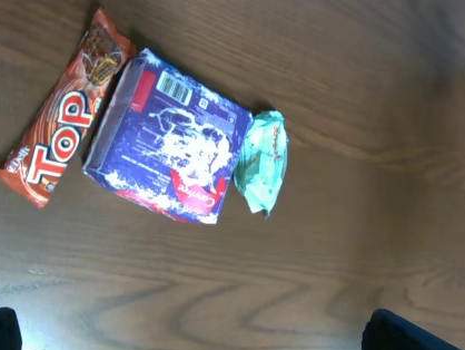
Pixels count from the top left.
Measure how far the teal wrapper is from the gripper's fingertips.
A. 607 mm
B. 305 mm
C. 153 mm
B
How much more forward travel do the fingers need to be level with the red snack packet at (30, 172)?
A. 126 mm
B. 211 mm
B
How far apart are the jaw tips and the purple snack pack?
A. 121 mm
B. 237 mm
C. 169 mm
B
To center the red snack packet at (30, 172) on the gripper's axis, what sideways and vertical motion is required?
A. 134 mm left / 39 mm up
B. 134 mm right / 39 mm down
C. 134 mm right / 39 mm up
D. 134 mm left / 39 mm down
D
